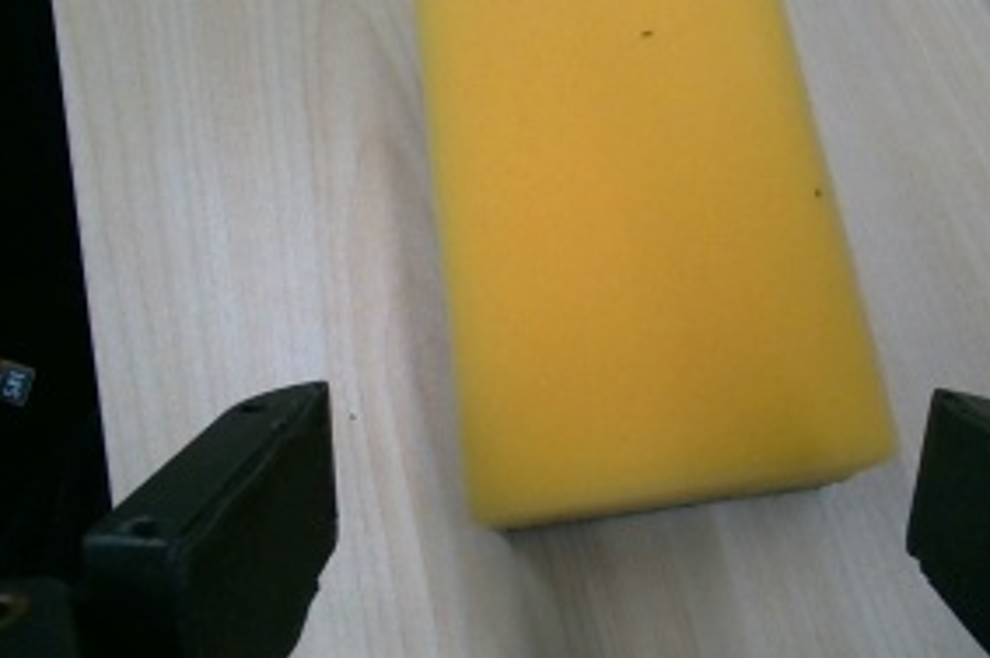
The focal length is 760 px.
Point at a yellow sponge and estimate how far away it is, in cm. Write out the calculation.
Pixel: (669, 383)
Opposite edges: (442, 242), (830, 190)
Size in the image = √((830 − 442)² + (242 − 190)²) = 391 px
Actual size ≈ 6.8 cm
Depth = focal length × actual size ÷ size in the image = 760 × 6.8 ÷ 391 = 13.2 cm
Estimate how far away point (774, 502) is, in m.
0.153
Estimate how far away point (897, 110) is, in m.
0.172
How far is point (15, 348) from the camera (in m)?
0.266
